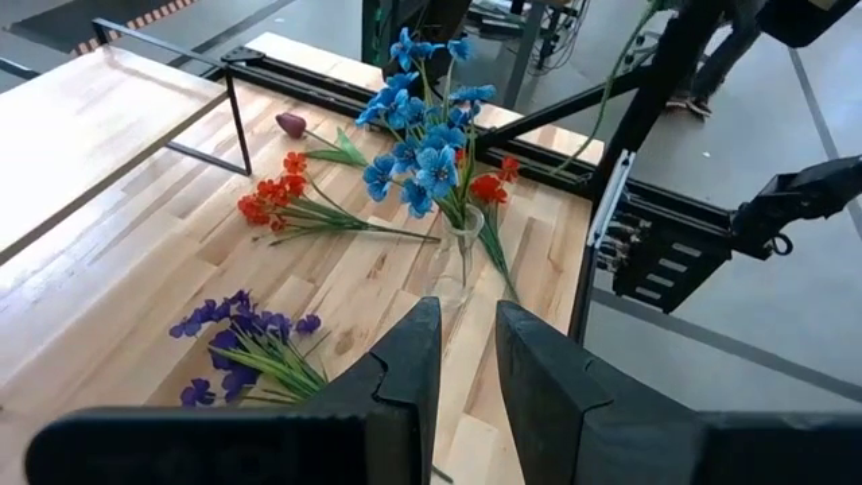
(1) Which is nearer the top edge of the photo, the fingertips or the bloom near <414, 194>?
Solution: The bloom near <414, 194> is nearer the top of the photo than the fingertips.
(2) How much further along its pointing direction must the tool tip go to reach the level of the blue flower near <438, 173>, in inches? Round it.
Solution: About 8 inches.
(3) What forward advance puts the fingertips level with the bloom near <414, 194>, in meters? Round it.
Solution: 0.23 meters more.
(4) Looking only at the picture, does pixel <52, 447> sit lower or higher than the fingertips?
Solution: Pixel <52, 447> is lower in the picture.
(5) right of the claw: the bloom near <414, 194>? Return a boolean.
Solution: false
